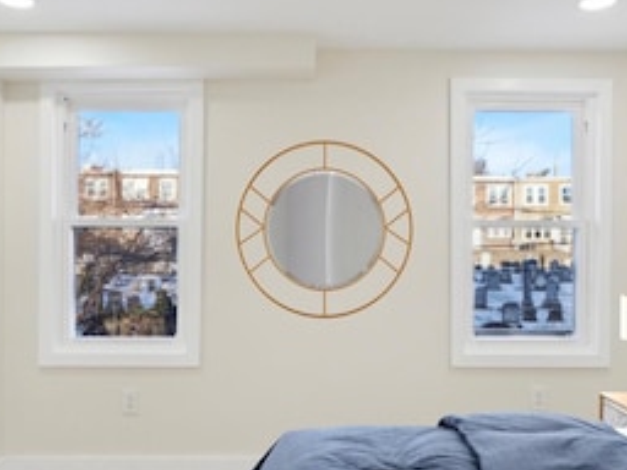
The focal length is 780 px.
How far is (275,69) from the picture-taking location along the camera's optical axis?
14.1 feet

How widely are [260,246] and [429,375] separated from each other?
1.24 metres

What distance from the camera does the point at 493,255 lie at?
4.65 metres

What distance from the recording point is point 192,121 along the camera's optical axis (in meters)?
4.51

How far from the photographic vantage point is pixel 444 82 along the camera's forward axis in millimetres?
4542

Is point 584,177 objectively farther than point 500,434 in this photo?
Yes

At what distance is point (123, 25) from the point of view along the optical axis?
4093mm

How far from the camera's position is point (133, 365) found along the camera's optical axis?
177 inches

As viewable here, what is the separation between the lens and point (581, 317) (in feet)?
15.2

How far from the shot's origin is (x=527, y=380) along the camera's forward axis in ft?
14.8

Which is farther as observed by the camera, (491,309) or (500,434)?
(491,309)

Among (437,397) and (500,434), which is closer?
(500,434)

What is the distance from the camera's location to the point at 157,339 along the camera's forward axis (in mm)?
4590

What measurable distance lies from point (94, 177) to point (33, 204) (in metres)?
0.38

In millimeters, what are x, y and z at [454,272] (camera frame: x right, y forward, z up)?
(818, 4499, -221)

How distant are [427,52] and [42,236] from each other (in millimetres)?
2464

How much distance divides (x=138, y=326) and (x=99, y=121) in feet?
4.09

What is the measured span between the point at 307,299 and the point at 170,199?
1.00 metres

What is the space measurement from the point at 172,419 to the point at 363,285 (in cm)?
136

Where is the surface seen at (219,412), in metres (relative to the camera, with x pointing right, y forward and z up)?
(-0.54, 4.50, -1.03)

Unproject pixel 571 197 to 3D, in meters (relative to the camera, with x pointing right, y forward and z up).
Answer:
(1.56, 4.68, 0.23)
